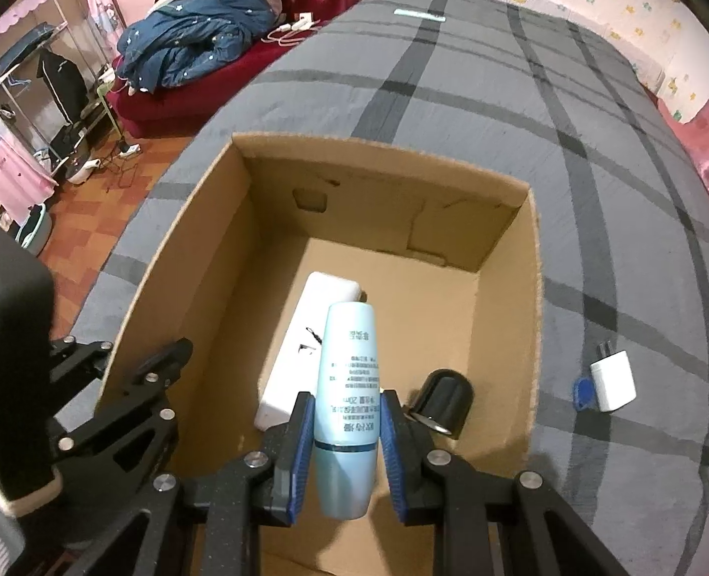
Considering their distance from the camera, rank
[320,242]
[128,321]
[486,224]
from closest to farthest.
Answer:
1. [128,321]
2. [486,224]
3. [320,242]

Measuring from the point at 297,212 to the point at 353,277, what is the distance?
7.6cm

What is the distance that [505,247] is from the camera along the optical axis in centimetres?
20.8

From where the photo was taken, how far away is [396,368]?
23.5 centimetres

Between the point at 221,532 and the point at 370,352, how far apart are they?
0.082 metres

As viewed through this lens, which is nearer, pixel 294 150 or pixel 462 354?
pixel 294 150

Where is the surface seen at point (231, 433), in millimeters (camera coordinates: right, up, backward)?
(-98, -113, -210)

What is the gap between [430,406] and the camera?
0.634 ft

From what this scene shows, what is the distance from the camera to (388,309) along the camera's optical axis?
0.846 ft

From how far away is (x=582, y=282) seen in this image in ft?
0.873

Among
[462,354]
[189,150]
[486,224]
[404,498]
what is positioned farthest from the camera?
[189,150]

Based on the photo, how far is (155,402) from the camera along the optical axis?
122 mm

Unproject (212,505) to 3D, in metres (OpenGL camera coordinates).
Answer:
(-0.032, -0.048, -0.051)

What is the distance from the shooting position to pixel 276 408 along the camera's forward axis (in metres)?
0.206

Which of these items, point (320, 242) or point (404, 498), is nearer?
point (404, 498)

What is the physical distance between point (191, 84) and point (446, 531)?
58.47 inches

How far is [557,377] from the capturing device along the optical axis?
22.6 cm

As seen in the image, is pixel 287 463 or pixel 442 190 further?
pixel 442 190

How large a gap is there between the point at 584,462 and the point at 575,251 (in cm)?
22.5

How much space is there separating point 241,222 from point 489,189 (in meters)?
0.191

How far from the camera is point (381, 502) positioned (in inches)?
7.38

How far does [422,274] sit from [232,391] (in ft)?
0.630

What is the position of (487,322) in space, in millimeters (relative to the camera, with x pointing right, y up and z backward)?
(100, -25, -217)
